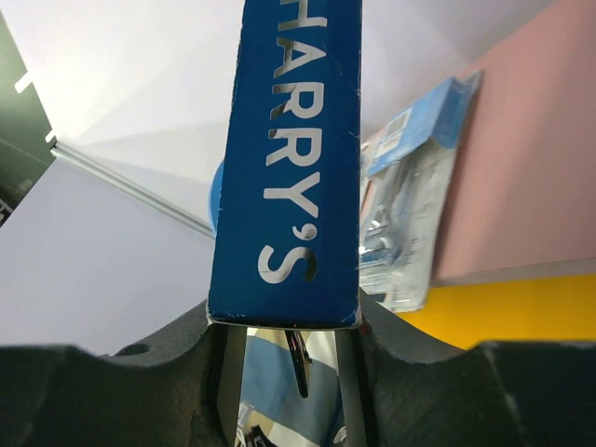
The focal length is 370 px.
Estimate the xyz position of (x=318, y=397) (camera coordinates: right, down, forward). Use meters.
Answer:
(0.053, 0.402, 0.844)

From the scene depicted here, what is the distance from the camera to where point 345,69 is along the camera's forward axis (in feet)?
0.286

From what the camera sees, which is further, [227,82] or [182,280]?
[182,280]

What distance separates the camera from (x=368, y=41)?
1.132ft

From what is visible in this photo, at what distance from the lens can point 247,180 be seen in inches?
3.25

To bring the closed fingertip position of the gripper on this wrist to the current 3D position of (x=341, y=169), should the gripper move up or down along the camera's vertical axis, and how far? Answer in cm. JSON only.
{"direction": "up", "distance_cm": 3.3}

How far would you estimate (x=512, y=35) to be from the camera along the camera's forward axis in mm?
260

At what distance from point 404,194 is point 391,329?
0.659 feet

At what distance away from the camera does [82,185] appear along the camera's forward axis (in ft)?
3.201

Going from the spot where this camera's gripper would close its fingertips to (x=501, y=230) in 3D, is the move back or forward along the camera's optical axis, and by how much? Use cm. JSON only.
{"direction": "forward", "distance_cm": 3.2}

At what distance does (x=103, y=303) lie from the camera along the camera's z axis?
0.944 meters

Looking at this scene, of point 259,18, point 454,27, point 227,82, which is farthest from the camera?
point 227,82

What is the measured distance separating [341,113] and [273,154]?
0.061 feet

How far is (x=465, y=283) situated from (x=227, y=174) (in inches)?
6.32

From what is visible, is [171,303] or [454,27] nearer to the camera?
[454,27]

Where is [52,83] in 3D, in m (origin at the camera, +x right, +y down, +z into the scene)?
(-0.467, -0.270, 0.690)

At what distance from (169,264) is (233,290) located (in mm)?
1019

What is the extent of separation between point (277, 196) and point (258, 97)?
2.6 cm

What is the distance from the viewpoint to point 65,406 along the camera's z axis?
0.110 ft

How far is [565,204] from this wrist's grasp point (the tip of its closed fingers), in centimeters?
12.3

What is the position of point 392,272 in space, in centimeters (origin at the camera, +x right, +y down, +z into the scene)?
(6.3, 3.2, 24.0)

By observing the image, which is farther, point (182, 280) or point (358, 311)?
point (182, 280)

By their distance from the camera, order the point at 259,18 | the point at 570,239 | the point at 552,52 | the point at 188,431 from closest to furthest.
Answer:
the point at 188,431 → the point at 259,18 → the point at 570,239 → the point at 552,52

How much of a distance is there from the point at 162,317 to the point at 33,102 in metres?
0.909

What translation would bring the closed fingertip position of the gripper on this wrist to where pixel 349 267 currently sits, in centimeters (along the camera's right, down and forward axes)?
(1.3, -1.2, -7.2)

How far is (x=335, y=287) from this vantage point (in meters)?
0.076

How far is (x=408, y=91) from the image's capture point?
0.375 meters
